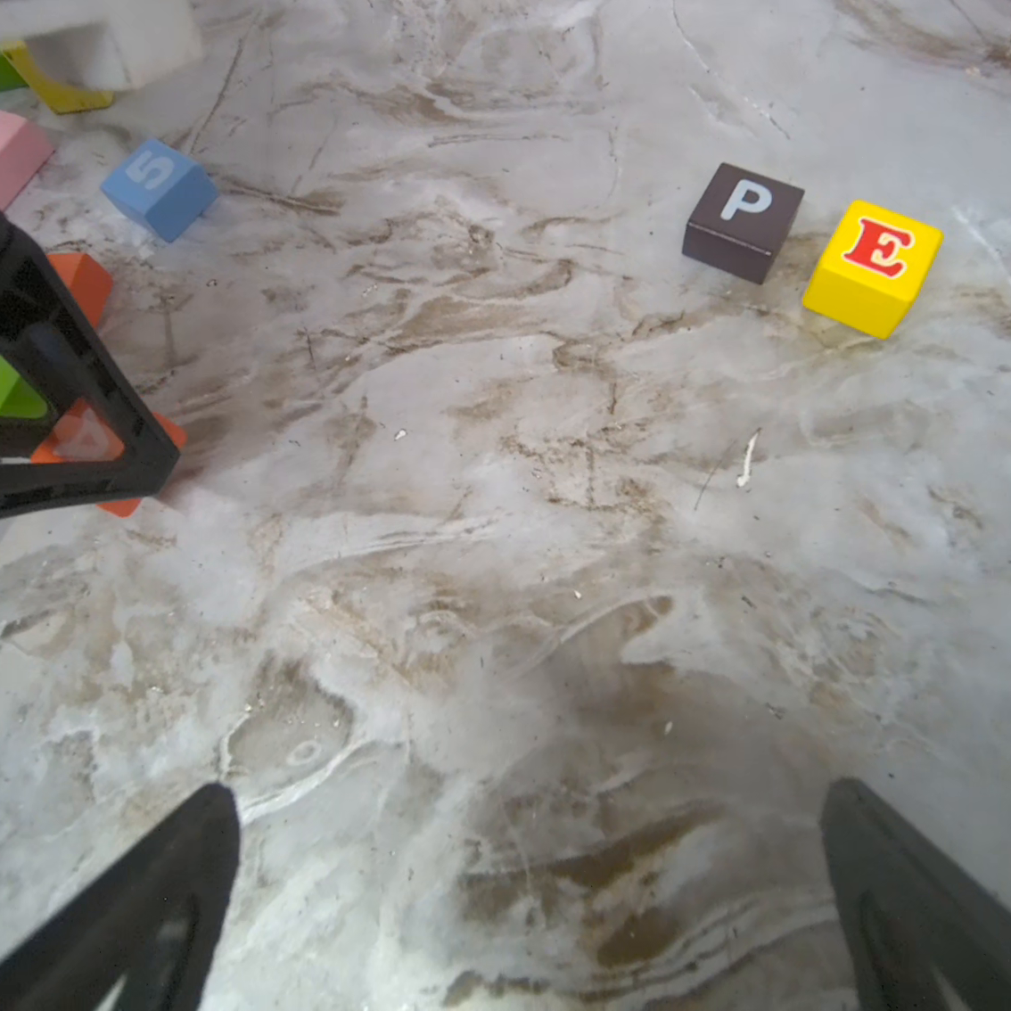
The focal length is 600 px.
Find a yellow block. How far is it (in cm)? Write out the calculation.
Pixel: (875, 266)
Endpoints: (827, 248), (919, 290)
Span in the image = √((919 - 827)² + (290 - 248)²) = 101 px
True span ≈ 2.9 cm
Depth = focal length × true span / span in the image = 600 × 2.9 / 101 = 17.2 cm
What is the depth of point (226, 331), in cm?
22.2
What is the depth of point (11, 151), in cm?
25.5
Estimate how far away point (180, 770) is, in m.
0.166
